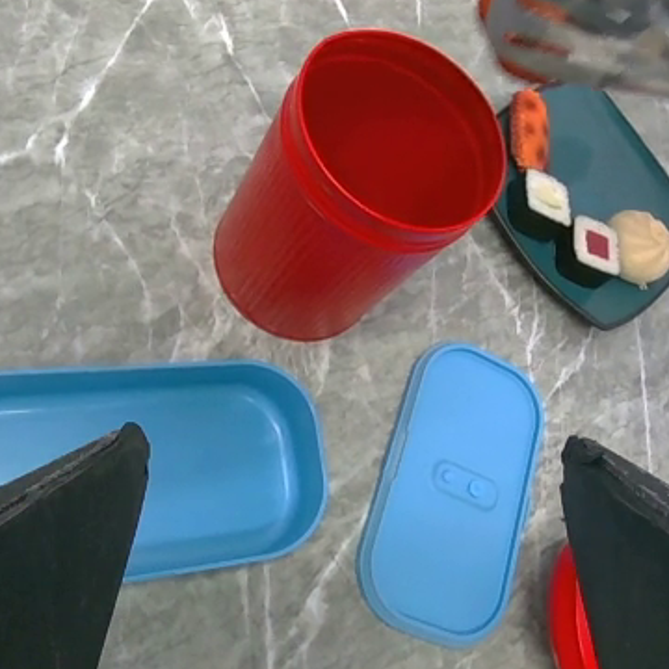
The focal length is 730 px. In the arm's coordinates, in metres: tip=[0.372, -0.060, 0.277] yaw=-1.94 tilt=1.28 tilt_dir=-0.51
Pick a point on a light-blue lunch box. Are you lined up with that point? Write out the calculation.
Light-blue lunch box: at (210, 474)
Where the gripper would land if lowered straight down: (158, 562)
Offset right in the image ≈ 0.022 m
Offset up in the image ≈ 0.047 m
Image right, in the arm's axes = (cos(yaw), sin(yaw)) = (cos(-1.94), sin(-1.94)) = (-0.361, -0.933)
Image up, in the arm's axes = (-sin(yaw), cos(yaw)) = (0.933, -0.361)
Move = offset right × image right + offset up × image up = 0.022 × (-0.361, -0.933) + 0.047 × (0.933, -0.361) = (0.036, -0.037) m
New position = tip + move = (0.372, -0.060) + (0.036, -0.037) = (0.408, -0.097) m
Length of the move = √(0.036² + (-0.037)²) = 0.052 m
Lined up (within 0.02 m)? 0.052 ≥ 0.02, so no
